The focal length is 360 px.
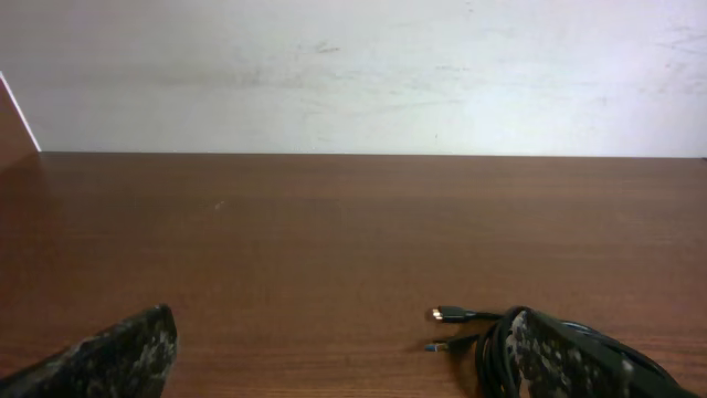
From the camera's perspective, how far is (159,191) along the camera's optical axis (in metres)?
0.507

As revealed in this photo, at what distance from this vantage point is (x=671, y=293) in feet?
1.121

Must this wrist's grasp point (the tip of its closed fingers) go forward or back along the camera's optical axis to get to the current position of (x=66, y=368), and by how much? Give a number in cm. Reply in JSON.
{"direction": "back", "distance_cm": 3.5}

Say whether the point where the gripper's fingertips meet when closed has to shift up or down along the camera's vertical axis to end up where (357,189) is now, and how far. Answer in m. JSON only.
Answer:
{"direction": "up", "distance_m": 0.048}

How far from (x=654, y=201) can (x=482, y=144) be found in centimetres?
25.4

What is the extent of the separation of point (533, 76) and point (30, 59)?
30.88 inches

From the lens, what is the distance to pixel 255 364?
0.897ft

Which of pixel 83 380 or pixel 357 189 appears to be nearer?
pixel 83 380

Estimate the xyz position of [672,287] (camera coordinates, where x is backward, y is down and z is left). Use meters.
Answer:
(-0.349, 0.087, -0.313)

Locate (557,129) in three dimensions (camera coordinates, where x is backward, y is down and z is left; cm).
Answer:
(-60.7, -11.9, -34.6)

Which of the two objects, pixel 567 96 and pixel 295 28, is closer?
pixel 295 28

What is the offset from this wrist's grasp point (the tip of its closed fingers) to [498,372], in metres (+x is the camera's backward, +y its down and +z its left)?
(-0.154, 0.087, -0.102)

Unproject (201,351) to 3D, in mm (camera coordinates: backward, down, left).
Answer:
(-284, 120, 121)

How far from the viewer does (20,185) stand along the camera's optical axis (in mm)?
518

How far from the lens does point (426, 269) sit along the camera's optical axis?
37.0 centimetres

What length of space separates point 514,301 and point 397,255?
4.81 inches

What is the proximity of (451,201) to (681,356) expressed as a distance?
0.894 feet

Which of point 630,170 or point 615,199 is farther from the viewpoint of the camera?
point 630,170

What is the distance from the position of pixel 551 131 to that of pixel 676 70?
19.7 cm

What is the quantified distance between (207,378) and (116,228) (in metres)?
0.260

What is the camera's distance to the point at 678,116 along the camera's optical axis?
594 millimetres

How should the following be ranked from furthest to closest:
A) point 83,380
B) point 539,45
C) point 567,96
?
point 567,96
point 539,45
point 83,380

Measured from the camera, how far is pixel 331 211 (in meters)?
0.465

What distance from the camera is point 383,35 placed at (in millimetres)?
536

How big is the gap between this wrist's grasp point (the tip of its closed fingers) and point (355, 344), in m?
0.212

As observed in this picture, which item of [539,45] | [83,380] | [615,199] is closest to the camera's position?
[83,380]

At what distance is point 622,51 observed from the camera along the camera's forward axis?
545 mm
